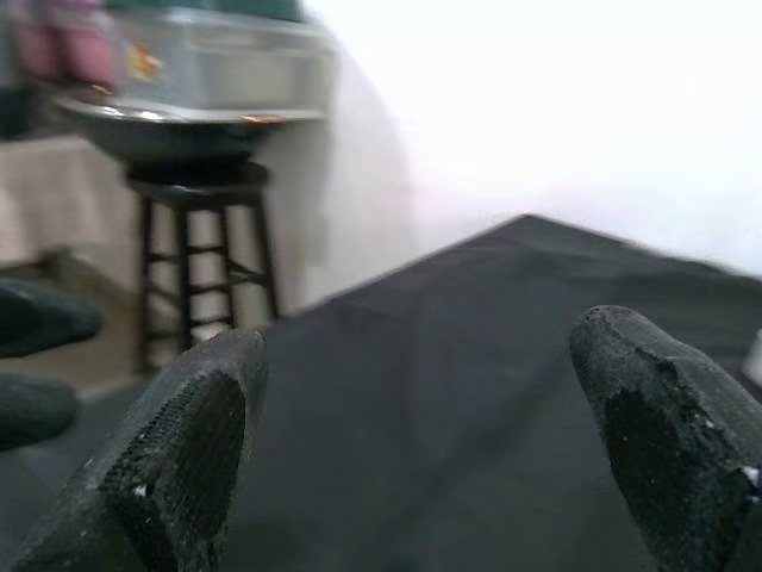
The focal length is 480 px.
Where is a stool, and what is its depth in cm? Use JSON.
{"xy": [186, 190], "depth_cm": 84.6}
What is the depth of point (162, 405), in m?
0.069
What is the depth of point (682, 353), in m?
0.074
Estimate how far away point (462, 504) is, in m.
0.243
